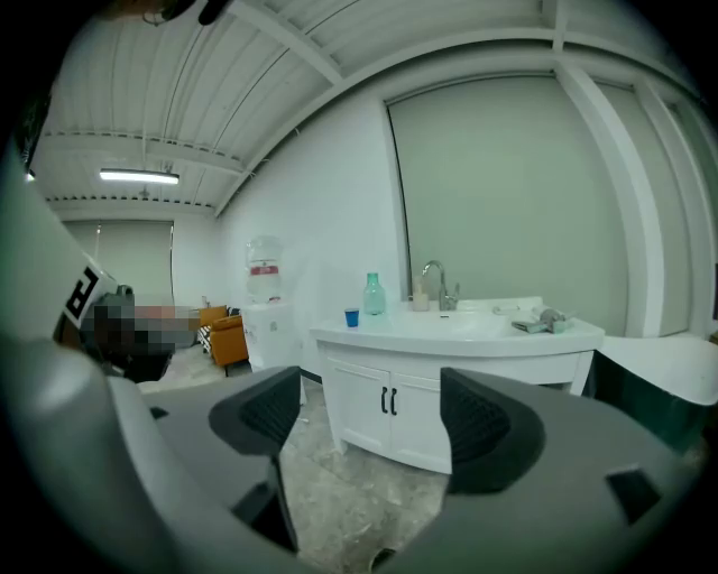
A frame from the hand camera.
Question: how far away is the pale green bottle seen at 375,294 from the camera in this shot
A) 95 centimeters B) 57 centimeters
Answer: A

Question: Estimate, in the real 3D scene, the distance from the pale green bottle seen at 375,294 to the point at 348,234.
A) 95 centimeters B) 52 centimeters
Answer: B

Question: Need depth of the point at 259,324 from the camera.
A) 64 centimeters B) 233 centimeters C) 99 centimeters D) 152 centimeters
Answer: C

